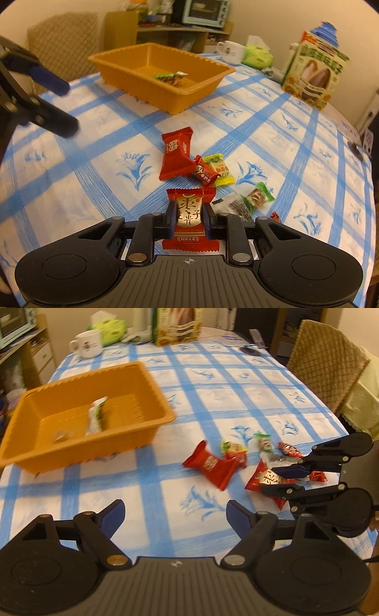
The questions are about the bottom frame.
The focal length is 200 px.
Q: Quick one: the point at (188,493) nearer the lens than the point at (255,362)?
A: Yes
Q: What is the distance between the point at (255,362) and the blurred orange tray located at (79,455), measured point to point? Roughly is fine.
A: 608 mm
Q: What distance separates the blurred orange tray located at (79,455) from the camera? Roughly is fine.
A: 262 mm
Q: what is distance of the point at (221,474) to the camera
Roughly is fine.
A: 275 mm
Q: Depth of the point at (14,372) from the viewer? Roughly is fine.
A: 749 mm
